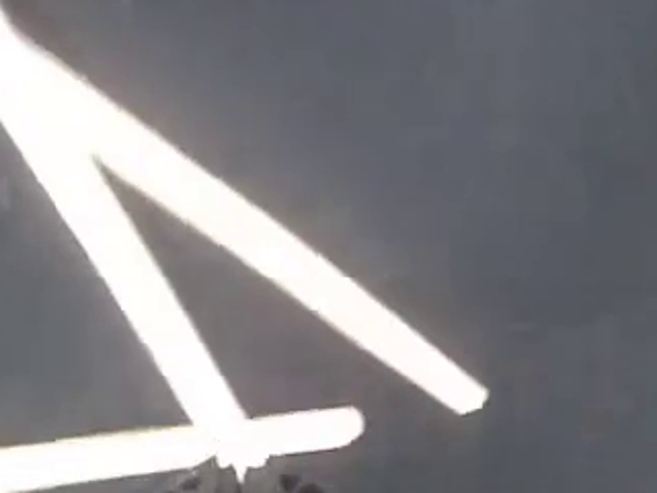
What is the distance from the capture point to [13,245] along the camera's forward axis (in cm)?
13.3

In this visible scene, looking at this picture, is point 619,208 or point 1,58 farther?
point 619,208

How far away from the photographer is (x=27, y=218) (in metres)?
0.13

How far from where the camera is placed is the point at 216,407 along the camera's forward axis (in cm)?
14.7

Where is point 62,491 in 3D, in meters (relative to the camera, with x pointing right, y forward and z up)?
(-0.042, 0.144, -0.039)

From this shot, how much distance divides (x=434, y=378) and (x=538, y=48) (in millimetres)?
55

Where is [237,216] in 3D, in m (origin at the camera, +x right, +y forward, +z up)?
(-0.014, 0.141, 0.004)

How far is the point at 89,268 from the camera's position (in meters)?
0.14

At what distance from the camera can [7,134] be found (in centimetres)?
13.0

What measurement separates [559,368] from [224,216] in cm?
6.5

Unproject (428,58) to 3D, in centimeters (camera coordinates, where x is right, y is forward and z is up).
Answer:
(1.5, 14.4, 2.8)

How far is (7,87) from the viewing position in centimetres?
12.9

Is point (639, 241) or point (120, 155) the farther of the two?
point (639, 241)

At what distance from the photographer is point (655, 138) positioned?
0.513ft

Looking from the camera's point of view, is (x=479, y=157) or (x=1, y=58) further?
(x=479, y=157)

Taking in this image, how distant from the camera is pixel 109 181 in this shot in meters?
0.14

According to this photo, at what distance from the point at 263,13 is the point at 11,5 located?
3.4 cm

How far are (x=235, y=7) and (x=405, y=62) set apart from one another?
0.087ft

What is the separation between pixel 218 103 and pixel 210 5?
0.01m

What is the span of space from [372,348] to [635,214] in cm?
4.9

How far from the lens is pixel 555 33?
14.8 cm
